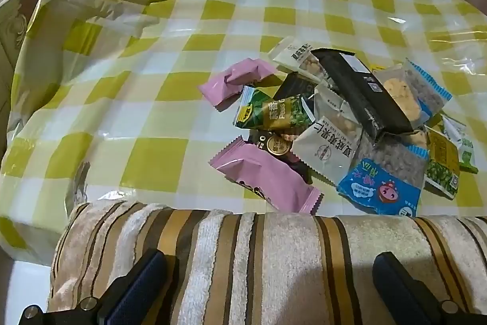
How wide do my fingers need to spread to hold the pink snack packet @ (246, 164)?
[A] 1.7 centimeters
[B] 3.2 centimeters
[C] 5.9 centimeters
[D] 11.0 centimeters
B
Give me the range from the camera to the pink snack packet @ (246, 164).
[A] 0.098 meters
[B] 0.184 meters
B
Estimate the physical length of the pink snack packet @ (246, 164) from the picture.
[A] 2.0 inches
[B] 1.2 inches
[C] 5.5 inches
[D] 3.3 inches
D
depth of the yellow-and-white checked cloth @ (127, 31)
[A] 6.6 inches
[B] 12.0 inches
B
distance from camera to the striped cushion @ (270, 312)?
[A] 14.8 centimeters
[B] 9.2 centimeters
B
